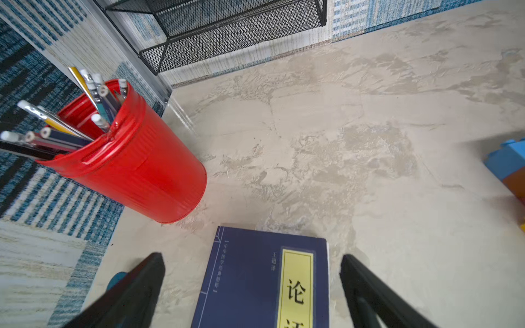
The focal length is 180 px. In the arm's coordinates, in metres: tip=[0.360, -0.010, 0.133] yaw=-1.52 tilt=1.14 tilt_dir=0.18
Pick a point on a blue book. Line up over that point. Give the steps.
Blue book: pixel (255, 284)
Going straight down, the gripper lands at: (283, 283)
Gap right in the picture ≈ -0.027 m
Gap up in the picture ≈ 0.000 m
Picture right, in the arm's axes = (cos(yaw), sin(yaw)) = (cos(-1.52), sin(-1.52)) = (0.051, -0.999)
Picture up, in the arm's axes = (-sin(yaw), cos(yaw)) = (0.999, 0.051)
Move = gap right * picture right + gap up * picture up = -0.027 * (0.051, -0.999) + 0.000 * (0.999, 0.051) = (-0.001, 0.027) m
Goal = tip + move = (0.360, -0.010) + (-0.001, 0.027) = (0.359, 0.017) m
Length of the move = sqrt((-0.001)^2 + 0.027^2) = 0.027 m
Lined up before the move (within 0.02 m)? 0.027 >= 0.02, so no
